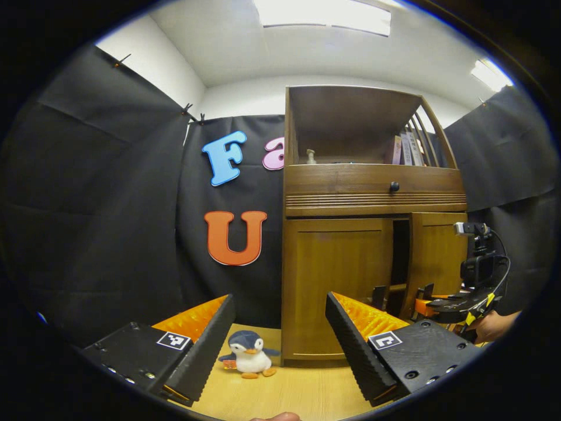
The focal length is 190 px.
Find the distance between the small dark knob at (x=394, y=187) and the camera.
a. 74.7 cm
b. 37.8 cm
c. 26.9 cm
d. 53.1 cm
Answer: b. 37.8 cm
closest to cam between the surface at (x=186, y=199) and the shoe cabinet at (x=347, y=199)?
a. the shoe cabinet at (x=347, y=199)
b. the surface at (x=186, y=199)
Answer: a. the shoe cabinet at (x=347, y=199)
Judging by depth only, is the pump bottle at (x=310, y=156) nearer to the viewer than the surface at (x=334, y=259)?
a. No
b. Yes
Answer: a. No
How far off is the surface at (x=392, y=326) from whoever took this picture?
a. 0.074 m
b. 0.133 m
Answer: a. 0.074 m
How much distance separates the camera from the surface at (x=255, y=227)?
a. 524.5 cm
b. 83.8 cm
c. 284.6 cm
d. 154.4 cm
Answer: b. 83.8 cm
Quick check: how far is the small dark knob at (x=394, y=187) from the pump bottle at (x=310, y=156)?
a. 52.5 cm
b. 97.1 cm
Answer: a. 52.5 cm
